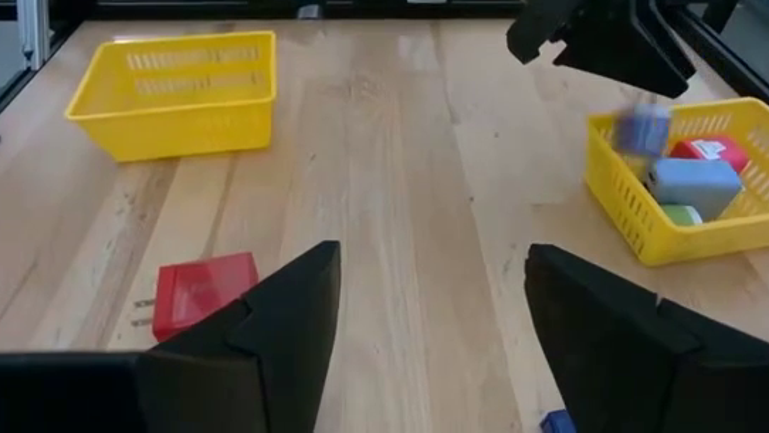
Someone sees this photo reflected in a mirror. Which half, right or left, should they look at to find the blue block seen at (698,183)?

left

To crop this photo so the blue block seen at (698,183) is cut out but the red block seen at (200,284) stays in, which side should be trimmed: right or left?

right

Turn the image a quarter turn anticlockwise: which of the blue block seen at (698,183) or the red block seen at (200,284) is then nearer the left-hand edge?

the blue block

